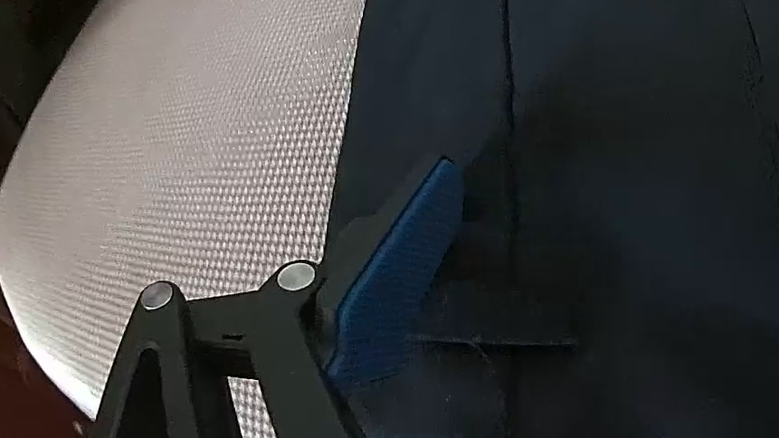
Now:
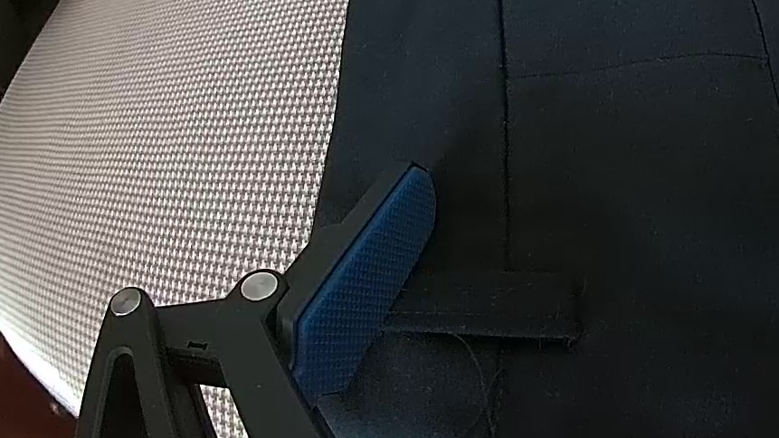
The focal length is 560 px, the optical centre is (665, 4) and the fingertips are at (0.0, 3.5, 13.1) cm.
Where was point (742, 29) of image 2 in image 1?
[737, 48]
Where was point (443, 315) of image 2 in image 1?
[458, 325]
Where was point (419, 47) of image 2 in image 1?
[428, 80]
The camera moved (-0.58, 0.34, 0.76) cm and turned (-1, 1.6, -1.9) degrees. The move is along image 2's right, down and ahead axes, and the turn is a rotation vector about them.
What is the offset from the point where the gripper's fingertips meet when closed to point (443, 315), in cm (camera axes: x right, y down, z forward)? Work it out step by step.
Same point in image 1: (458, 325)
Lens distortion: too large to triangulate
Depth by eye ~ 9.3 cm
Right of the camera ~ -4.4 cm
Down from the camera ~ 6.2 cm
From the fingertips = (right, down, depth) - fingertips = (-4.4, 6.2, 9.3) - (0.0, 3.5, 13.1) = (-4.4, 2.7, -3.8) cm
If I closed now, would that point be between the fingertips? maybe
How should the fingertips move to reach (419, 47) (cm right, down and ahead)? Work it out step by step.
Same point in image 1: (428, 80)
Lens distortion: too large to triangulate
Depth by eye ~ 13.6 cm
Right of the camera ~ -6.4 cm
Down from the camera ~ 1.1 cm
From the fingertips = (right, down, depth) - fingertips = (-6.4, 1.1, 13.6) - (0.0, 3.5, 13.1) = (-6.4, -2.4, 0.5) cm
If I closed now, would that point be between the fingertips? no
